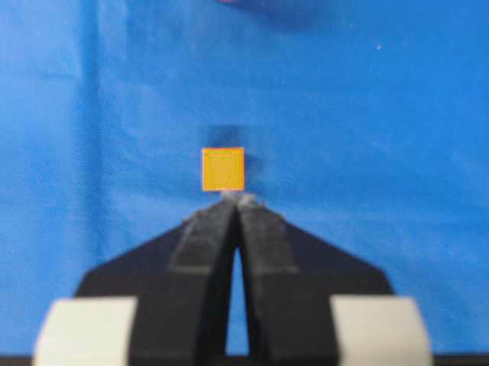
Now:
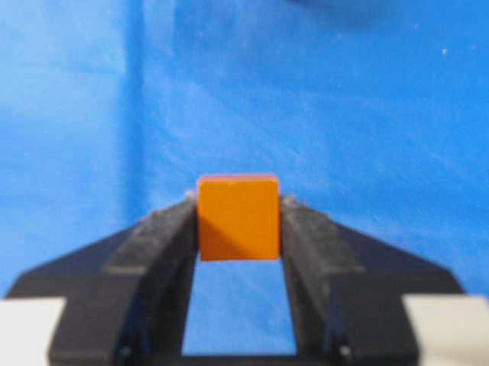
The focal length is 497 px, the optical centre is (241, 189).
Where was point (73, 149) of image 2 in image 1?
[34, 152]
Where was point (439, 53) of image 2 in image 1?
[374, 49]
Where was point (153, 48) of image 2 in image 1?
[107, 53]
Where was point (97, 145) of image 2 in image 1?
[56, 146]
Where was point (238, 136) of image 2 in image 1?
[191, 132]
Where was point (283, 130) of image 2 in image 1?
[232, 126]
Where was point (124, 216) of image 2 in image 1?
[85, 213]
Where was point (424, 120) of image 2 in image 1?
[363, 111]
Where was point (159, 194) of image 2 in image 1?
[117, 191]
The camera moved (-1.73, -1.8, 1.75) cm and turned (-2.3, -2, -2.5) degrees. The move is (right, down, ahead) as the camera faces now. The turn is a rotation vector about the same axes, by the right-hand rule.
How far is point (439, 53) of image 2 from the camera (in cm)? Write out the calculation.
In image 1: (374, 49)
Lens distortion: small
Without the rotation = (374, 49) rotated by (2.3, 2, 2.5) degrees = (401, 32)
Disparity in x = 401 - 439 = -38 px
Pixels from centre = 401 - 241 = 160 px
Depth = (focal length * move right - pixels from centre * move ahead) / disparity = (497 * (-1.73) - 160 * 1.75) / (-38) = (-859.81 - 280) / (-38) = -1139.81 / (-38) = 30.0 cm
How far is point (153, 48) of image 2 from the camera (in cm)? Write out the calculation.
In image 1: (107, 53)
Lens distortion: small
Without the rotation = (107, 53) rotated by (2.3, 2, 2.5) degrees = (130, 27)
Disparity in x = 130 - 153 = -23 px
Pixels from centre = 130 - 241 = -111 px
Depth = (focal length * move right - pixels from centre * move ahead) / disparity = (497 * (-1.73) - (-111) * 1.75) / (-23) = (-859.81 - (-194.25)) / (-23) = -665.56 / (-23) = 28.9 cm
